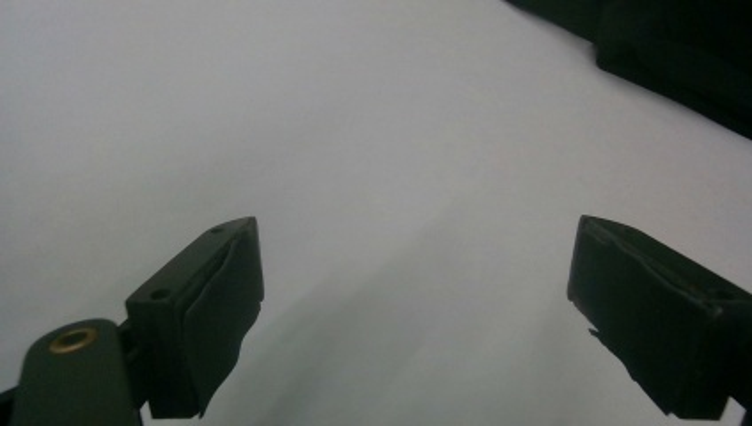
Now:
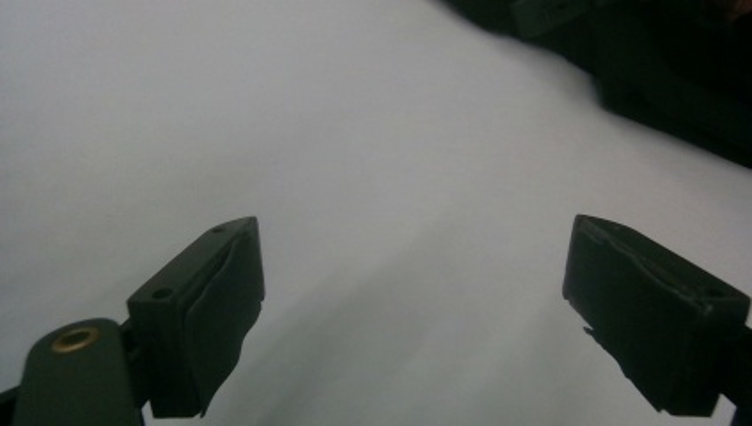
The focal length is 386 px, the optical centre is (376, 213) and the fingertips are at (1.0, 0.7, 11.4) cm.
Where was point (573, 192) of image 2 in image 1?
[578, 186]
